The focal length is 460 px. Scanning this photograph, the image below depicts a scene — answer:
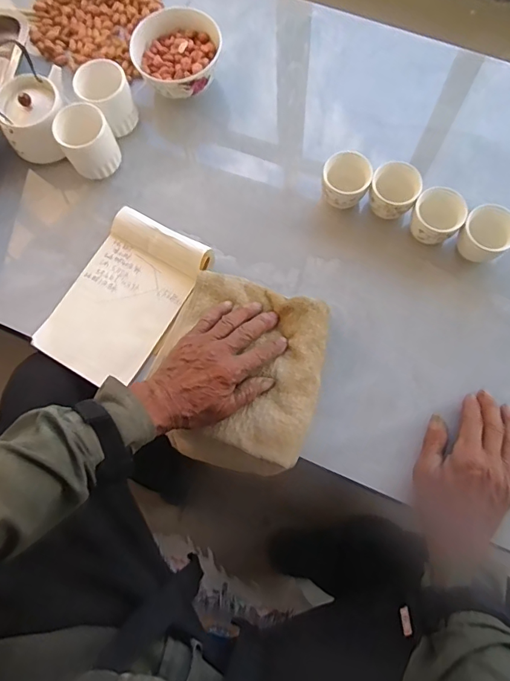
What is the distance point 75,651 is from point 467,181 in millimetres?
672

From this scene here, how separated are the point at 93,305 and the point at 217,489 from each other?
54.1 cm

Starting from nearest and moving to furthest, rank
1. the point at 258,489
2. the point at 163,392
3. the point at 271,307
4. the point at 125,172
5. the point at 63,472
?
the point at 63,472, the point at 163,392, the point at 271,307, the point at 125,172, the point at 258,489

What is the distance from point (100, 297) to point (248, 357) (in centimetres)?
21.1

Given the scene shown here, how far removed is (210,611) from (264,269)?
1.491 feet

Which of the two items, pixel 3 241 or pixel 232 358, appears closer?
pixel 232 358

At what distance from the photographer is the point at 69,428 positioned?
1.281 feet

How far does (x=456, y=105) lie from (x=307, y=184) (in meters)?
0.23

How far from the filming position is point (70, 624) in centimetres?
43.2

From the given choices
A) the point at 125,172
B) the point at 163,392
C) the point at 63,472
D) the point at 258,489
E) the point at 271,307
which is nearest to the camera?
the point at 63,472

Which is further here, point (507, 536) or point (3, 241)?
point (3, 241)

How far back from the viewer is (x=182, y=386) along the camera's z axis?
0.46 metres

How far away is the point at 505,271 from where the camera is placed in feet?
1.81

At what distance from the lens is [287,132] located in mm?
613

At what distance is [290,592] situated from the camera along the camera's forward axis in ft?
2.45

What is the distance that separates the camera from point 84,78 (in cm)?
56.8

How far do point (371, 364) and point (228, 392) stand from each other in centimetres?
17.5

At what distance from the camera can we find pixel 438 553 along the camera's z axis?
422 mm

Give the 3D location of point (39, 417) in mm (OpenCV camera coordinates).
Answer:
(-185, 66, 390)

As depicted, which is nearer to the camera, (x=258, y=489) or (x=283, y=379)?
(x=283, y=379)

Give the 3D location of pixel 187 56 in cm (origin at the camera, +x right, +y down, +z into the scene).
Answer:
(-8.7, -36.4, 58.4)

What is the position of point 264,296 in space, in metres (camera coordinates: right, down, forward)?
(0.012, -0.051, 0.527)

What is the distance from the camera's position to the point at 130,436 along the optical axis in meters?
0.42
